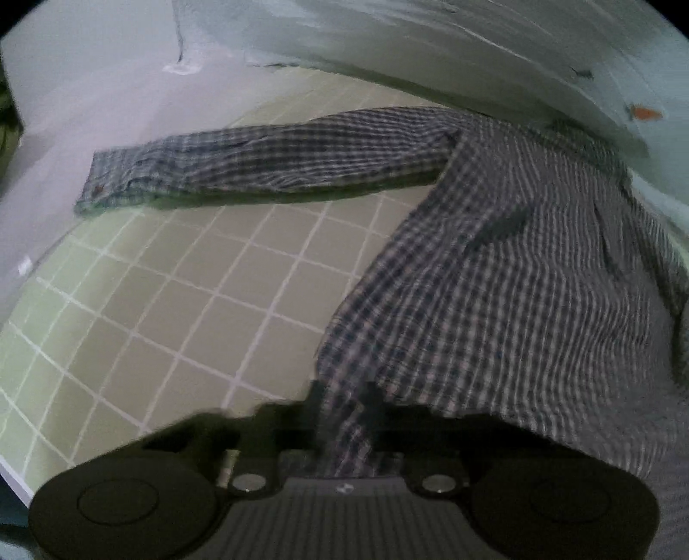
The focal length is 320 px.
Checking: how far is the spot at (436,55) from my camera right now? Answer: Approximately 13.7 inches.
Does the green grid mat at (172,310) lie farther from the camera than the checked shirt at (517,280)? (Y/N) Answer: N.
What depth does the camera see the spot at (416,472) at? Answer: Approximately 2.5 inches.
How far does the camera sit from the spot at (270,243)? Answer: Approximately 7.8 inches.
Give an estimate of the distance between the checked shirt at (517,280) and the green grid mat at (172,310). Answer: Approximately 8.9 inches.
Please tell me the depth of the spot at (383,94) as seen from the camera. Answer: Approximately 14.8 inches.
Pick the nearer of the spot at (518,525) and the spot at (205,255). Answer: The spot at (518,525).
